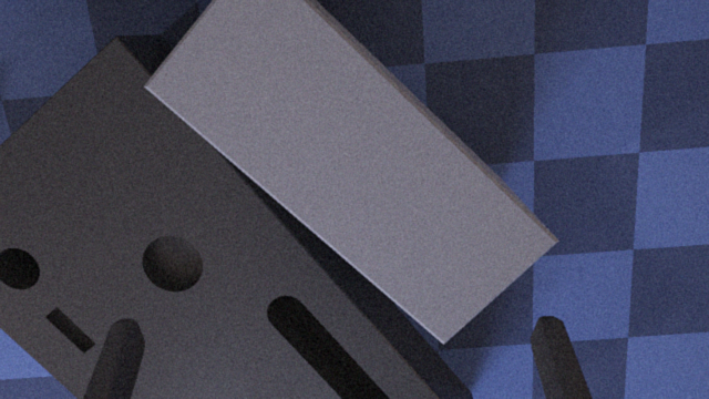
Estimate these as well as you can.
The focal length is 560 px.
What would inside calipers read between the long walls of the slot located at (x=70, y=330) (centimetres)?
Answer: about 0.6 centimetres
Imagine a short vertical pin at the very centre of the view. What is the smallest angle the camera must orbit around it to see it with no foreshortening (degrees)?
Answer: about 73 deg
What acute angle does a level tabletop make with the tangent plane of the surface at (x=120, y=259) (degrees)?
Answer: about 0 deg
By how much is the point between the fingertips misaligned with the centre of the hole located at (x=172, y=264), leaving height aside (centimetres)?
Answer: about 6.4 centimetres
